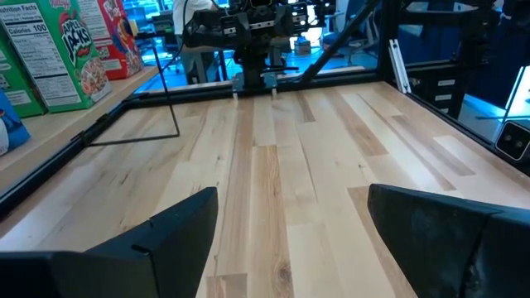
Q: how far are the fingertips from the red box at (103, 16)? A rough figure will do.
0.41 metres
Calculate the end-effector-frame translation, excluding approach, that aligns the gripper with the green cereal box at (45, 27). A rough figure will do.
0.23 metres left / 0.08 metres up
distance left right from fingers to the shelf board at (52, 127)? A rough figure will do.
0.22 metres left
Need depth of the shelf board at (52, 127) from the camera. A rough figure will do.
0.26 metres
How far is it from the fingertips to the blue box at (13, 132)? A rough figure will do.
0.25 metres
